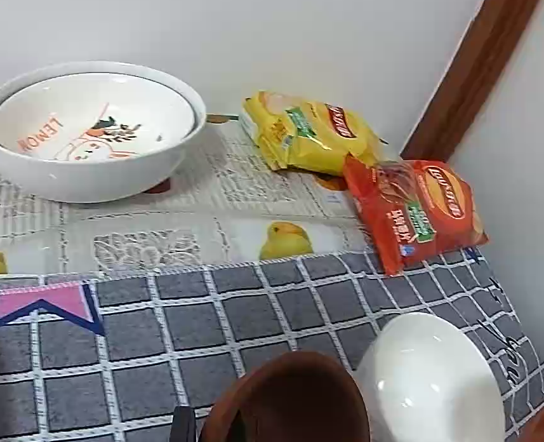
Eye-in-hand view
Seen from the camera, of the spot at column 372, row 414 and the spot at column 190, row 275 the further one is the spot at column 190, row 275.
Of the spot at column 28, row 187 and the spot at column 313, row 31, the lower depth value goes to the spot at column 28, row 187.
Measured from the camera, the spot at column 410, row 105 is 61.0 cm away.
